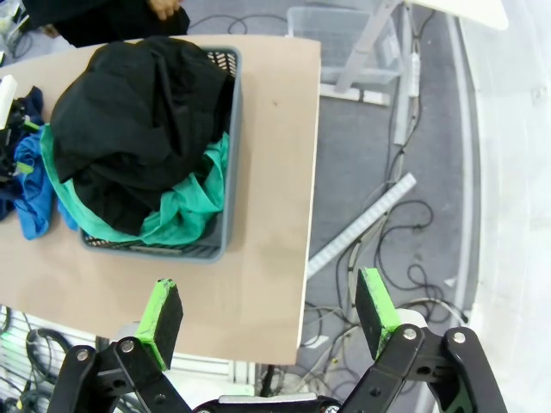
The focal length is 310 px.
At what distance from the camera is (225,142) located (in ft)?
1.356

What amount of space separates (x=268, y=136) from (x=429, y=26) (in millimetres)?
1628

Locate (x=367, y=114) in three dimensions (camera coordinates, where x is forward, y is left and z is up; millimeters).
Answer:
(1449, -451, 492)

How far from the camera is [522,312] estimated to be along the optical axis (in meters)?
0.958

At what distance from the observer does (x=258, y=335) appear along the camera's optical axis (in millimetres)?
510

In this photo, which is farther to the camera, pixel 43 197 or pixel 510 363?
pixel 510 363

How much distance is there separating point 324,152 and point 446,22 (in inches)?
47.07

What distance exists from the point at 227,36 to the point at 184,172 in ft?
1.088

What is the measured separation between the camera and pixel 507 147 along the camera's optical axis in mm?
1137

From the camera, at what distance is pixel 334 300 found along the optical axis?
142.5 cm

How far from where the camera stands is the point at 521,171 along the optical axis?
1.048 metres

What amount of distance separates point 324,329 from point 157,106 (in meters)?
1.324

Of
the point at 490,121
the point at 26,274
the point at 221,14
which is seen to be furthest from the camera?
the point at 221,14

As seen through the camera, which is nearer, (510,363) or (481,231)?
(510,363)

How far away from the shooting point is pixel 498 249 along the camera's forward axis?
1189 mm

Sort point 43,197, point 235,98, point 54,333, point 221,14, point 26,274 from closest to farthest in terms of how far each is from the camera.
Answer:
point 235,98
point 43,197
point 26,274
point 54,333
point 221,14

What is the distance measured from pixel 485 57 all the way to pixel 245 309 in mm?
1675

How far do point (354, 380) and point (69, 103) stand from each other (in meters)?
1.600

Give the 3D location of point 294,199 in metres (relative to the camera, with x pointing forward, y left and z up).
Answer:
(0.518, -0.032, 0.026)

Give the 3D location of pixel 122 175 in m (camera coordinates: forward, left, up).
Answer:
(0.333, 0.178, 0.046)

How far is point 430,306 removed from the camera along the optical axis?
1.421 m

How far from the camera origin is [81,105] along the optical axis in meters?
0.284
